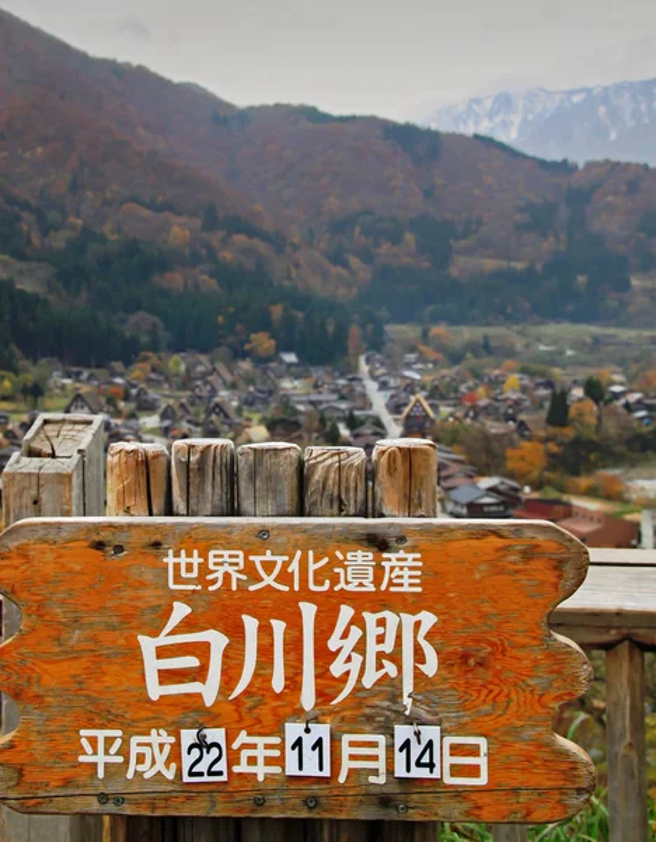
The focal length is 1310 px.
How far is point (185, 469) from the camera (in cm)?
208.1
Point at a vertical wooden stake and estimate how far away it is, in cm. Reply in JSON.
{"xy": [407, 501], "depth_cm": 206.0}
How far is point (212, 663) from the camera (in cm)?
199.7
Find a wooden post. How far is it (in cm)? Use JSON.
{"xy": [334, 501], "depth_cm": 207.2}
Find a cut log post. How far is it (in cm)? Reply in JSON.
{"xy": [268, 501], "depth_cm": 207.9}
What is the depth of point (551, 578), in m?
1.974
